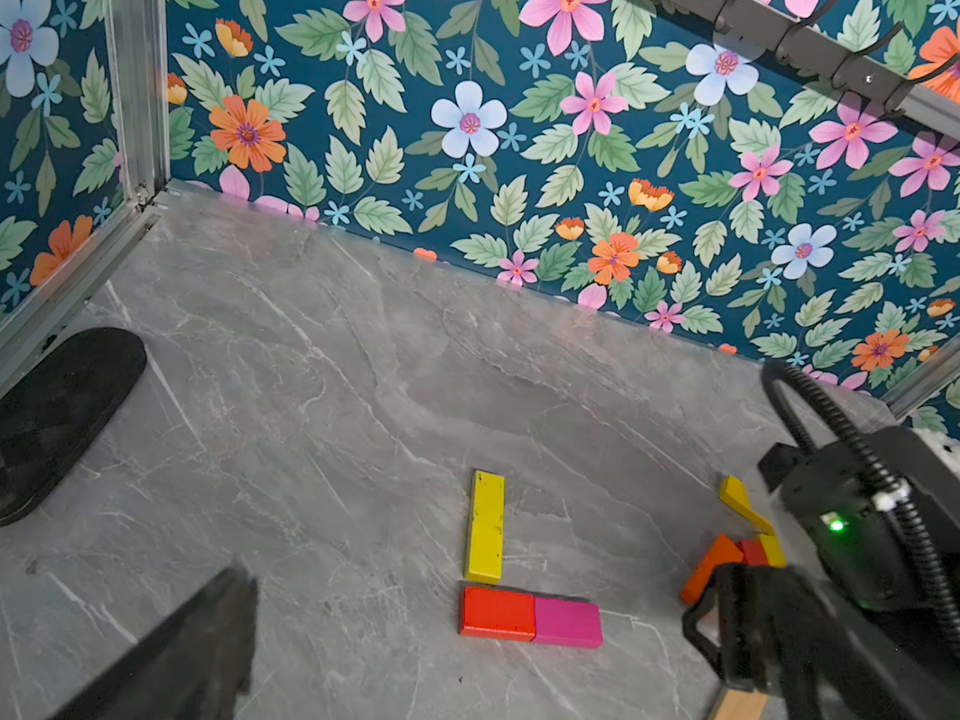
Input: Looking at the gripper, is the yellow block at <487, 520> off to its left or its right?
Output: left
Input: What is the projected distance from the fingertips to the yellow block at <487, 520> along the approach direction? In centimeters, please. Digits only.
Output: 26.8
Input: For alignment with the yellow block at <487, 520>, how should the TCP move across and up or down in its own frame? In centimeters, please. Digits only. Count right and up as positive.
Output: [-3.1, -29.0]
